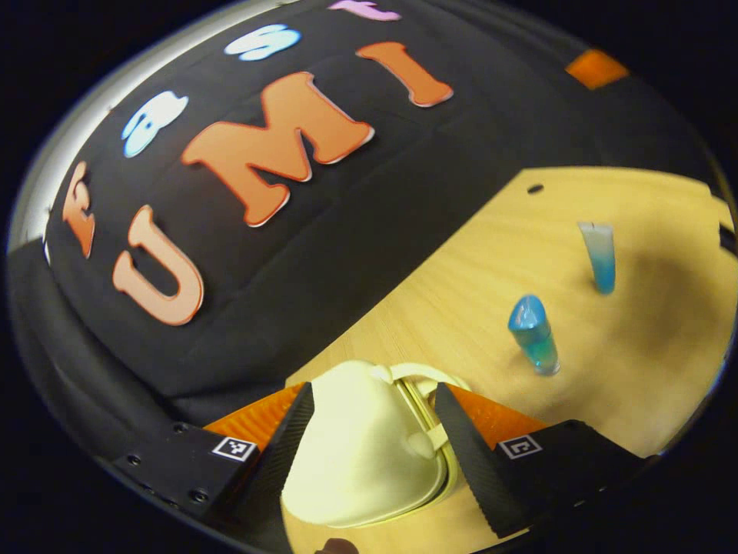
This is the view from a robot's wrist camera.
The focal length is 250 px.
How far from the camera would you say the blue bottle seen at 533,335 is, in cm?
20.1

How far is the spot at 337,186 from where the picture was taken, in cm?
54.8

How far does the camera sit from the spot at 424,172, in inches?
23.2

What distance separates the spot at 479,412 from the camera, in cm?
9.4

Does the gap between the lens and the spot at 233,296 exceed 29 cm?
yes

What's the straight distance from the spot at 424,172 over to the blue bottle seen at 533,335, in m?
0.544

